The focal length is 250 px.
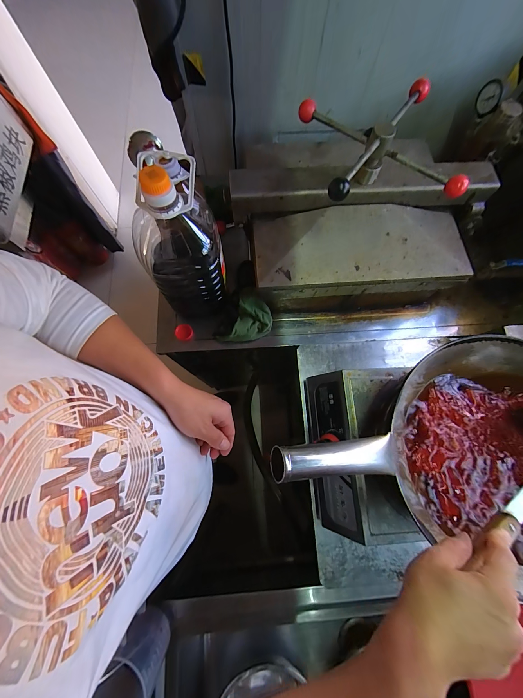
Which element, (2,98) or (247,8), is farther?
(2,98)

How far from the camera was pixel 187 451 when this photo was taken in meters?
0.35

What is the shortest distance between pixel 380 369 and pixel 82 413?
1.595 ft

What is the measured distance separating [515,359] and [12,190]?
1.52m

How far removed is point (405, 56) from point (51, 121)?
1635 millimetres

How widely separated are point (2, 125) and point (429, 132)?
1.41 meters

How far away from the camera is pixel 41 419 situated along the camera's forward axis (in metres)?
0.18

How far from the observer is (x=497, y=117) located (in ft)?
1.92

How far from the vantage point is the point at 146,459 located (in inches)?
10.69

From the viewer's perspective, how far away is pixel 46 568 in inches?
6.36

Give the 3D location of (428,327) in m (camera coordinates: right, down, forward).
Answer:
(0.447, -0.058, 0.681)

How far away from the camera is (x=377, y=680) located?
201mm

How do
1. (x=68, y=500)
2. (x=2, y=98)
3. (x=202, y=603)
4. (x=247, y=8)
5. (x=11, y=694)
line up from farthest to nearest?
(x=2, y=98)
(x=247, y=8)
(x=202, y=603)
(x=68, y=500)
(x=11, y=694)

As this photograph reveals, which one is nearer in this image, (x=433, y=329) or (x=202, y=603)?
(x=202, y=603)

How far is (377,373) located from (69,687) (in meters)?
0.52

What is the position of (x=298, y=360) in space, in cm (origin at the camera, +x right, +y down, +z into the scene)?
(9.3, 3.0, 63.7)

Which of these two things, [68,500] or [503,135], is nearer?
[68,500]

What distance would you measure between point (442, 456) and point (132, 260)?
189.7 centimetres

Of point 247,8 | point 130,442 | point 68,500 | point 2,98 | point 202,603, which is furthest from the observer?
point 2,98

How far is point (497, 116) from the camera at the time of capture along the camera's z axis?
584 millimetres

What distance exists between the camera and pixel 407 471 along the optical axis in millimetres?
392

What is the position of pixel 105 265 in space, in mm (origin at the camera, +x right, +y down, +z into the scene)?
(-1031, -552, 1677)

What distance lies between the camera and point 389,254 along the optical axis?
0.54 m
